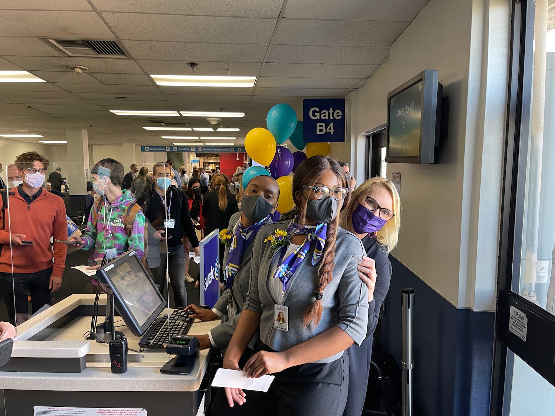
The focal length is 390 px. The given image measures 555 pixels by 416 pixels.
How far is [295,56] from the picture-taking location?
11.2 ft

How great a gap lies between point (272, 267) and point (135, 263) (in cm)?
62

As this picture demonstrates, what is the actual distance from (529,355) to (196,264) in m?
5.24

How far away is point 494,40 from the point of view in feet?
5.96

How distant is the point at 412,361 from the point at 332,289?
57.2 inches

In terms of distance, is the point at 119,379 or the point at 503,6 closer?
the point at 119,379

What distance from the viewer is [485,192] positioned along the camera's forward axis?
6.06 feet

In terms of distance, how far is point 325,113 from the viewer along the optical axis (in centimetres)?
497

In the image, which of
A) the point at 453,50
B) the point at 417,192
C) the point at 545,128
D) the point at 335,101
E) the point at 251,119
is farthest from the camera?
the point at 251,119

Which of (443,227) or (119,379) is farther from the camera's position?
(443,227)

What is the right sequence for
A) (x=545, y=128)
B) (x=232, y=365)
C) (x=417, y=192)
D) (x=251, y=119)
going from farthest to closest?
(x=251, y=119)
(x=417, y=192)
(x=545, y=128)
(x=232, y=365)

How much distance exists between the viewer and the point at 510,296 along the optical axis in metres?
1.79

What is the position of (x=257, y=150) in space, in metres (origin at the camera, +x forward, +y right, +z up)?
(3.77, -0.19, 0.56)

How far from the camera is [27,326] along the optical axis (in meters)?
1.63

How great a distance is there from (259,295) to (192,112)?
6.36 meters

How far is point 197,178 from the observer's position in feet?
27.8

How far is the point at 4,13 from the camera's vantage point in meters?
2.52

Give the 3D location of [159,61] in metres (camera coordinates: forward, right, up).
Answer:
(3.65, -1.11, 1.38)

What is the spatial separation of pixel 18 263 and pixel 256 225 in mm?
1142

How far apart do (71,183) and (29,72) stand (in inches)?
136

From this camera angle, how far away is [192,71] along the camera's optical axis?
404 cm

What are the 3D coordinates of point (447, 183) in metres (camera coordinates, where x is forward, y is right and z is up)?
(2.10, 0.92, 0.13)
